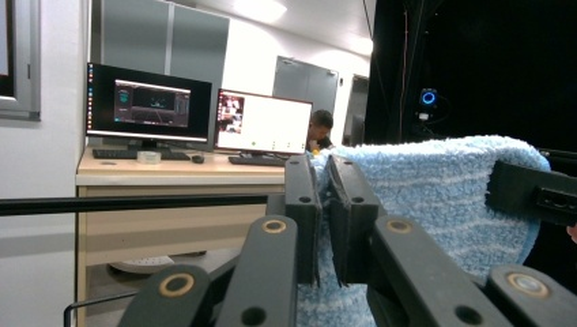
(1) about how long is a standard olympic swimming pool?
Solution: an olympic swimming pool is 50 meters long.
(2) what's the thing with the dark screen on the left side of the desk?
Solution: a computer monitor
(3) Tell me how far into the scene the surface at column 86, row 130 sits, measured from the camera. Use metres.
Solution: roughly 1.415 meters
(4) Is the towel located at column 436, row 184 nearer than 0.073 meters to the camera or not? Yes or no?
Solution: no
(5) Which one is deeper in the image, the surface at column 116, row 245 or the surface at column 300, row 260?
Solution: the surface at column 116, row 245
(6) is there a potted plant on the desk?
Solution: no, there's no potted plant on the desk.
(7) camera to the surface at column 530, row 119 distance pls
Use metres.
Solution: roughly 1.163 meters
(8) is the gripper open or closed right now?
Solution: it looks nearly closed, with just a narrow gap between the fingers.
